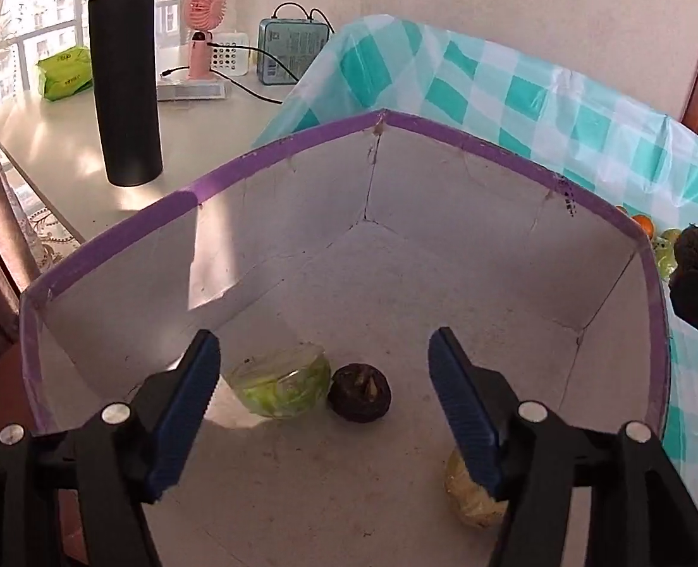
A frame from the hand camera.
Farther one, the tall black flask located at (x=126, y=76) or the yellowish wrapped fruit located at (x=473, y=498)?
The tall black flask is further away.
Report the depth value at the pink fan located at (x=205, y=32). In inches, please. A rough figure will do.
About 22 inches from the camera.
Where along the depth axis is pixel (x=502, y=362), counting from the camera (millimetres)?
I'd say 282 millimetres.
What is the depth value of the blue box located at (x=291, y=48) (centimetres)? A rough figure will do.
It's about 60 centimetres away.
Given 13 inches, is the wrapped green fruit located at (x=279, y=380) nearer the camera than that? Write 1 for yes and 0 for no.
1
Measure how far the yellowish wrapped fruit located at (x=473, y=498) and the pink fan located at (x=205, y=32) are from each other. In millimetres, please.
~749 millimetres
